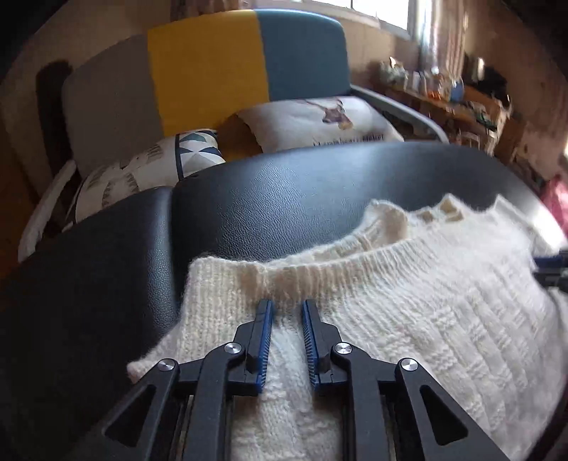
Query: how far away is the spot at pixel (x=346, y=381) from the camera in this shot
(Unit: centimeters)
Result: 6.7 centimeters.
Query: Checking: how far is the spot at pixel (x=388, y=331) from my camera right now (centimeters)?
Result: 11.2 centimeters.
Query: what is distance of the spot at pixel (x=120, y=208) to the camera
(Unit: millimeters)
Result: 227 millimeters.
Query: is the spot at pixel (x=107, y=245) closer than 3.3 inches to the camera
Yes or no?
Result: No.
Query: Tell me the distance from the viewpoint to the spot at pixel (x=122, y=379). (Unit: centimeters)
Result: 10.9 centimeters.
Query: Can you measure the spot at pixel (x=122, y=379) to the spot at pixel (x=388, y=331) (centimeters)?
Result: 19.2 centimeters.
